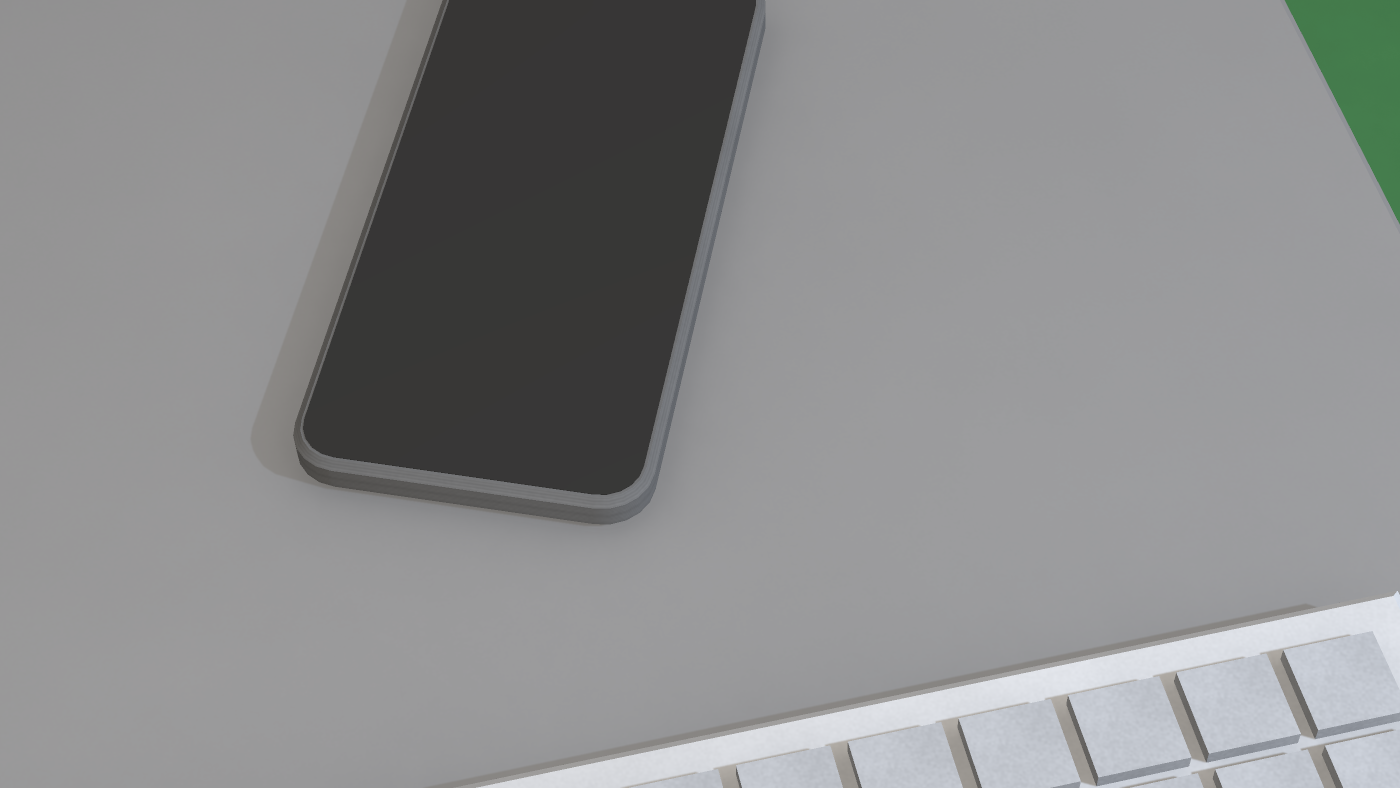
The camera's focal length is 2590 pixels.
Give the depth of the surface at (400,314) relative to the camera. In inches, please.

19.5 inches

How much distance separates the camera from the surface at (1223,639)? In inches, please.

17.4 inches

How far would I have to move to get from the surface at (229,510) to the surface at (409,339) in a straight line? In inches, please.

1.8 inches

Guess how far the surface at (1,416) is from the lens. In inches, please.

19.4 inches

